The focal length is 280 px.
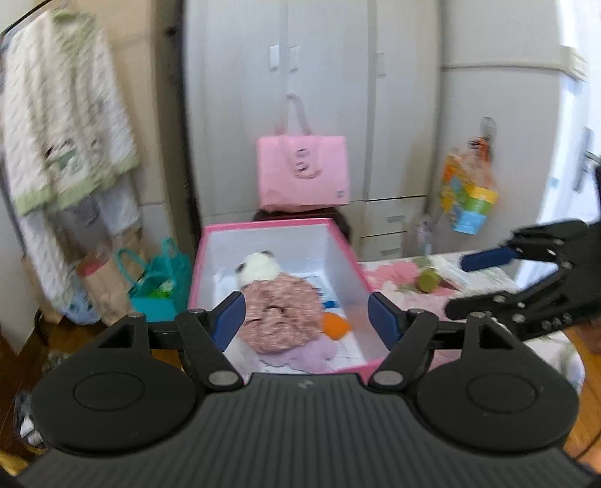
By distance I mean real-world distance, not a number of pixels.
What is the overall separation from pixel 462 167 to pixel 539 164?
309 mm

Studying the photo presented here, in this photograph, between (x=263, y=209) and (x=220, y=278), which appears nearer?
(x=220, y=278)

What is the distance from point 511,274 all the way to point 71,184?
1.45 metres

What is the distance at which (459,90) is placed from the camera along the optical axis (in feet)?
3.12

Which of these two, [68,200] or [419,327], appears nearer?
[419,327]

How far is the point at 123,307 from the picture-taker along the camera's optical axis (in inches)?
34.84

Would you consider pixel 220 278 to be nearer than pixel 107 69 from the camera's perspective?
Yes

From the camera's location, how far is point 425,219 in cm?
129.1

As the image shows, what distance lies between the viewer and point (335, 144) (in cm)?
97.8

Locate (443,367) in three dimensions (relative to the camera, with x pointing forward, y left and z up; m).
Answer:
(0.058, -0.035, -0.034)

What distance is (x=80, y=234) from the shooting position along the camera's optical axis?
107.6 centimetres

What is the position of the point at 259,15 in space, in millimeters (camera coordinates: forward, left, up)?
(770, 156, 765)

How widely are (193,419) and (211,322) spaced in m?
0.06

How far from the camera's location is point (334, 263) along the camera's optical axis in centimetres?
44.0

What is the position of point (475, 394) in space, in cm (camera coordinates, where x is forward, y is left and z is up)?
(4.7, -4.0, -3.8)

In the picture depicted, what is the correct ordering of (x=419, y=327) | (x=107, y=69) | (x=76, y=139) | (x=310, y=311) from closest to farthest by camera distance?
(x=419, y=327) < (x=310, y=311) < (x=76, y=139) < (x=107, y=69)

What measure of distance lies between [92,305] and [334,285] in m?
1.03

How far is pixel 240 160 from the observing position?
1.01m

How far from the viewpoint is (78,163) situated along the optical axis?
0.63 meters

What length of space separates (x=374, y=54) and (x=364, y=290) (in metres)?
0.99

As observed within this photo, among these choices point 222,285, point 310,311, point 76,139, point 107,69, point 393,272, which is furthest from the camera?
point 107,69

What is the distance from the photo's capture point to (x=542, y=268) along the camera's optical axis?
727mm

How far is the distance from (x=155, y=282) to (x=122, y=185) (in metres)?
0.42
